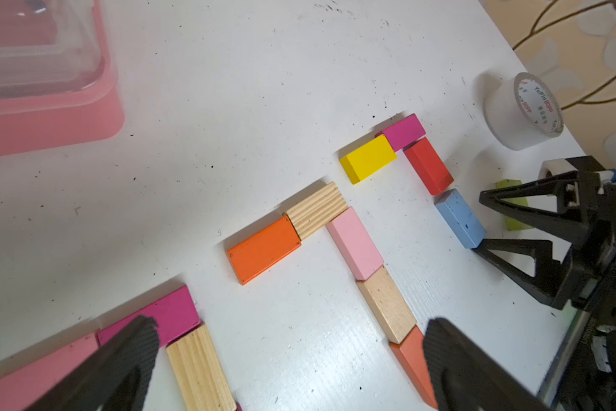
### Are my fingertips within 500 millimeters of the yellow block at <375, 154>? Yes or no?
Yes

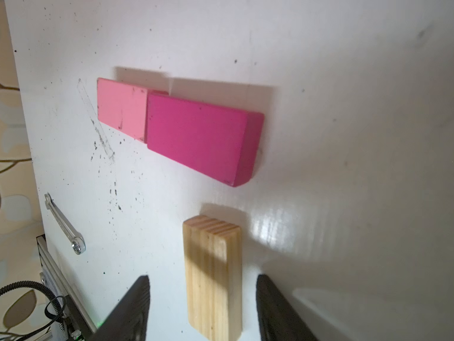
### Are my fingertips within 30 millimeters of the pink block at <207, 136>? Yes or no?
No

